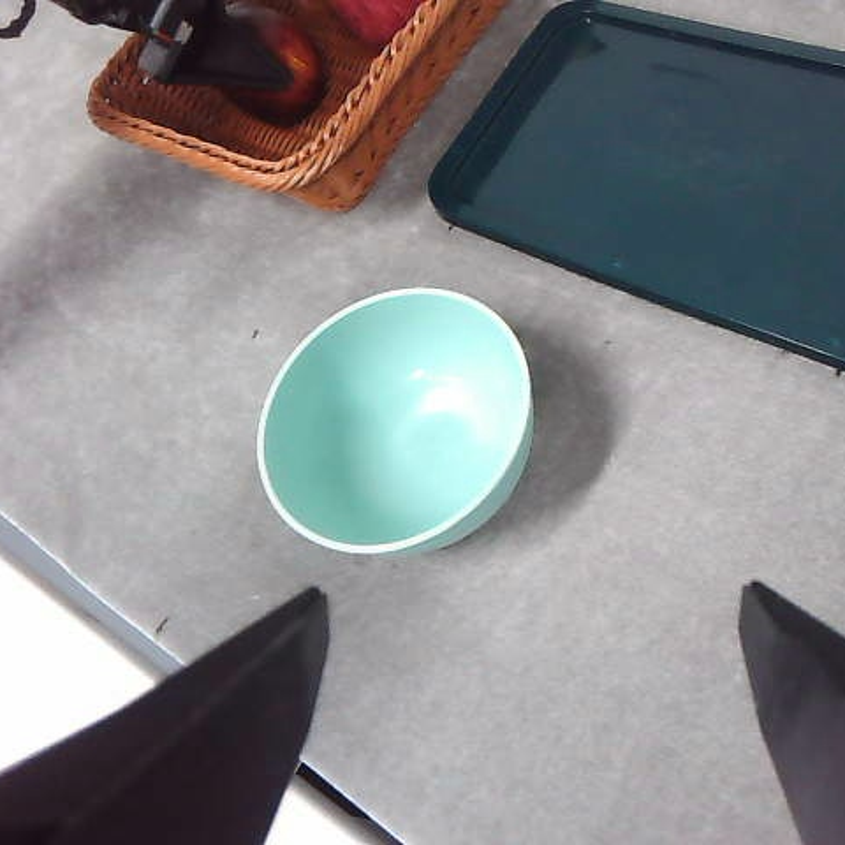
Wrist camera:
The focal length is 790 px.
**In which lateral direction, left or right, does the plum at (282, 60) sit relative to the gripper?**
Left

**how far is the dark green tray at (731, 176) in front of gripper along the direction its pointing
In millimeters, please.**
Around 308 millimeters

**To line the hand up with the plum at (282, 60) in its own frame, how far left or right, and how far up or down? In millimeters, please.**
142 millimeters to the left, 99 millimeters up

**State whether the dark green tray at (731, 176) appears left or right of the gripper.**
Right

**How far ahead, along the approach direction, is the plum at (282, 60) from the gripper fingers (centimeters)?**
Around 39.2 centimeters

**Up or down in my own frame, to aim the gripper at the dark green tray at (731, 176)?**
Up

